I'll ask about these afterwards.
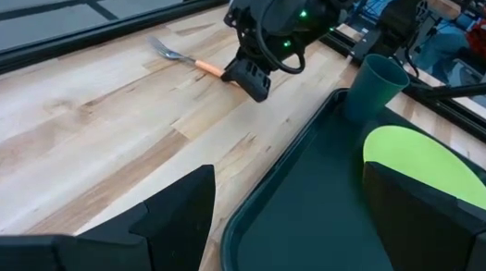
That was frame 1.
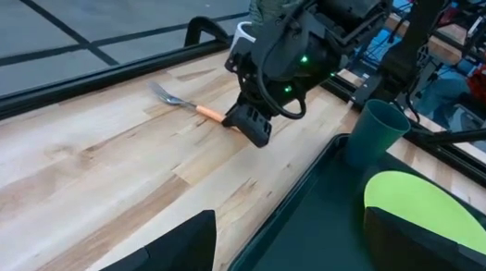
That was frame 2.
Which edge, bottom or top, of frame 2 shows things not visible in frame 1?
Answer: top
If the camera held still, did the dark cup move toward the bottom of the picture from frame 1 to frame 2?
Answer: yes
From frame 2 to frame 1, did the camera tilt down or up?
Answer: down
